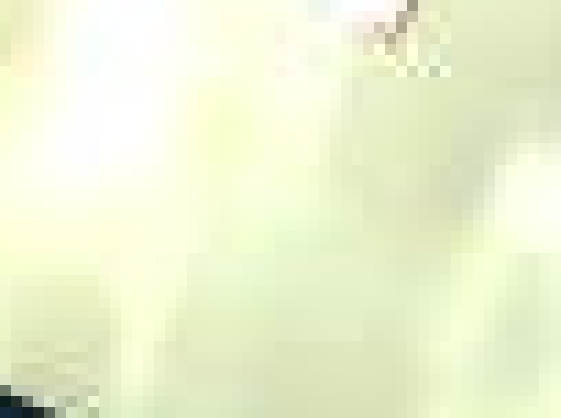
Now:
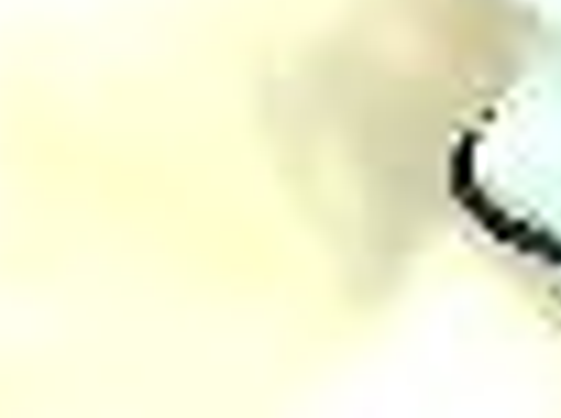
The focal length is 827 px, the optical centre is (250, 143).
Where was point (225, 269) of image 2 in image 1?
[387, 218]
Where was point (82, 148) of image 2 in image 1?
[294, 159]
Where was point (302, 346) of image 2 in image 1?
[438, 257]
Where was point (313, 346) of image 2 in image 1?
[445, 256]
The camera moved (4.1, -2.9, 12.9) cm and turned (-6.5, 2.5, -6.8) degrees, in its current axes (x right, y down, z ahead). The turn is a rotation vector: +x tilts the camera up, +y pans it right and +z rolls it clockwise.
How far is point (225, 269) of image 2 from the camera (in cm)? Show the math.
In image 1: (387, 218)
Lens distortion: small
With the camera's turn undone = (387, 218) rotated by (6.5, -2.5, 6.8) degrees = (345, 137)
Disparity in y = 137 - 269 = -132 px
Pixels from centre = 137 - 143 = -6 px
Depth = (focal length × move down - pixels from centre × move ahead) / disparity = (827 × (-2.9) - (-6) × 12.9) / (-132) = (-2398.3 - (-77.4)) / (-132) = -2320.9 / (-132) = 17.6 cm
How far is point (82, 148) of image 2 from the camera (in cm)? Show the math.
In image 1: (294, 159)
Lens distortion: small
With the camera's turn undone = (294, 159) rotated by (6.5, -2.5, 6.8) degrees = (261, 68)
Disparity in x = 261 - 82 = 179 px
Pixels from centre = 261 - 250 = 11 px
Depth = (focal length × move right - pixels from centre × move ahead) / disparity = (827 × 4.1 - 11 × 12.9) / 179 = (3390.7 - 141.9) / 179 = 3248.8 / 179 = 18.1 cm
